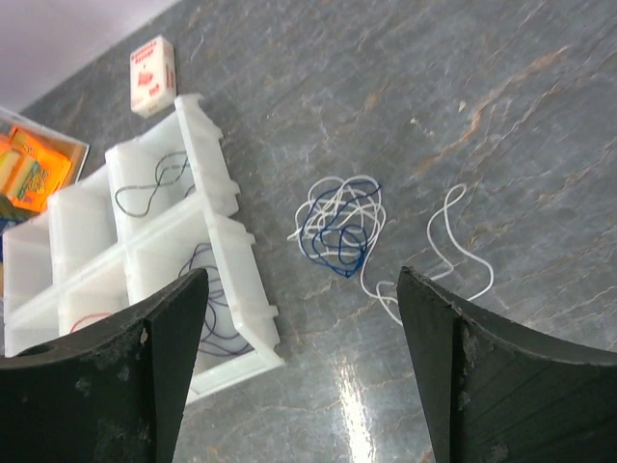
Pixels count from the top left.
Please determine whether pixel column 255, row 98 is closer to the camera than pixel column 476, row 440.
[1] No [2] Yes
1
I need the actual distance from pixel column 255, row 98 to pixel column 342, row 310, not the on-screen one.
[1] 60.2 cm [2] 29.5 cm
2
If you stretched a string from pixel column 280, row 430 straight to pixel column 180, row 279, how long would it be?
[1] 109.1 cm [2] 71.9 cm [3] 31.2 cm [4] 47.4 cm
3
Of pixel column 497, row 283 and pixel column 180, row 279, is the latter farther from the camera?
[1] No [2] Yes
1
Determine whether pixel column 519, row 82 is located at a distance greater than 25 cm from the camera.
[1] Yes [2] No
1
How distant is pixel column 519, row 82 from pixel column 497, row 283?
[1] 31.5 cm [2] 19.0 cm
2
